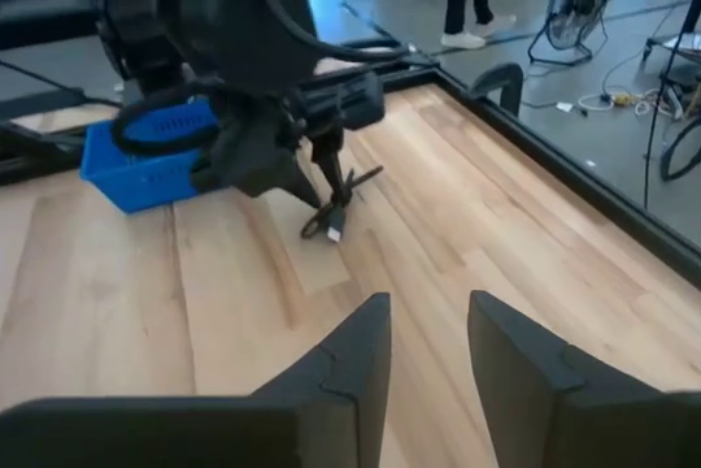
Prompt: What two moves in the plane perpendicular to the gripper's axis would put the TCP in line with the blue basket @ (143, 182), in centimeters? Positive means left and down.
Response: (25.4, 3.8)

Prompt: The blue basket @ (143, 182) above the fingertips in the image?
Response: yes

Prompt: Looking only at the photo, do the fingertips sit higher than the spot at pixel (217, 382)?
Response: yes

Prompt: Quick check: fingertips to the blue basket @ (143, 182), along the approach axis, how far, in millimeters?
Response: 304

